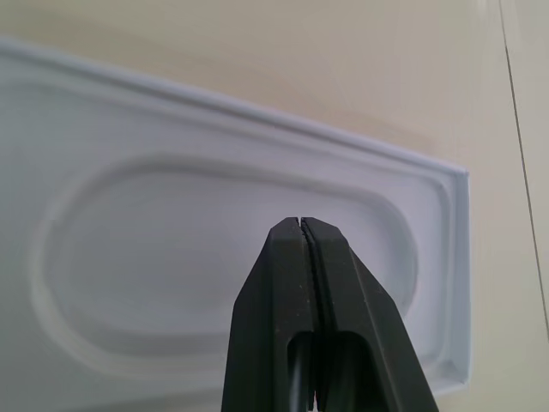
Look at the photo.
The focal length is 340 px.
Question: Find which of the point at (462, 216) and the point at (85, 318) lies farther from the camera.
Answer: The point at (462, 216).

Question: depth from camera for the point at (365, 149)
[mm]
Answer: 145mm.

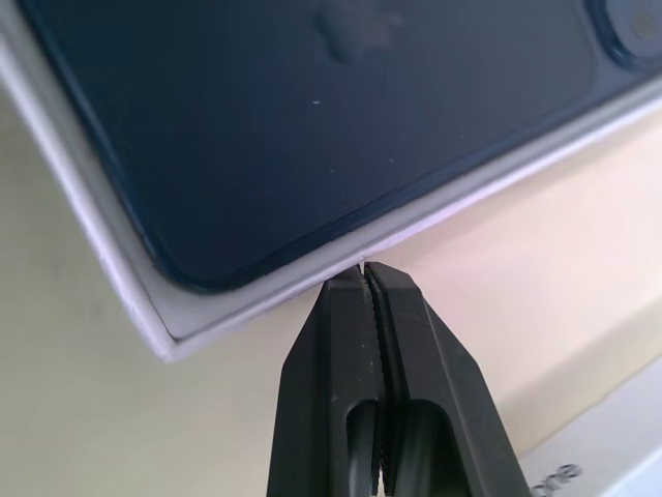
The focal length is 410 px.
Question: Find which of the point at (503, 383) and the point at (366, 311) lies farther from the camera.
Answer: The point at (503, 383).

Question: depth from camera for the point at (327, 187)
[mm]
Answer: 87mm.

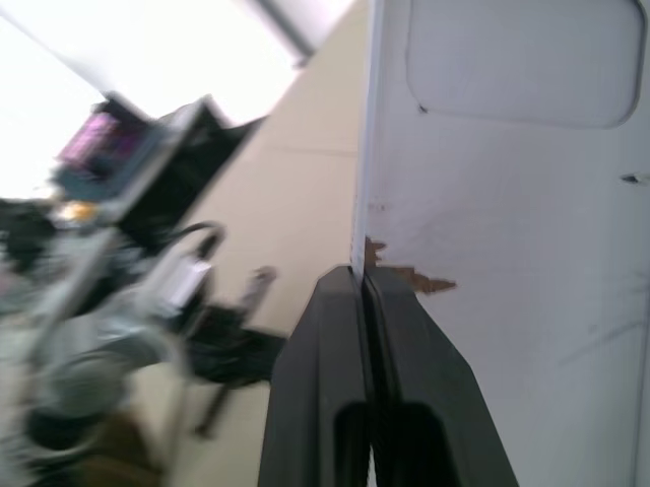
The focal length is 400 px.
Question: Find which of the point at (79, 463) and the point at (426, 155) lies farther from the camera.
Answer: The point at (79, 463).

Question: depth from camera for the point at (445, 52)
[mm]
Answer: 118mm.

